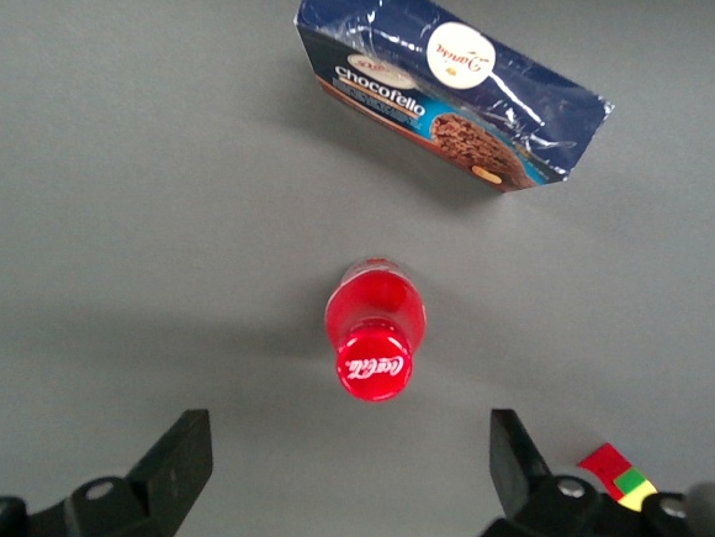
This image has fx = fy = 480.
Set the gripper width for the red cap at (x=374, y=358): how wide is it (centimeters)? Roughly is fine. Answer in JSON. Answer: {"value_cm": 3}
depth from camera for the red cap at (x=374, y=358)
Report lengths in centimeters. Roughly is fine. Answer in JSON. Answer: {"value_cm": 17}
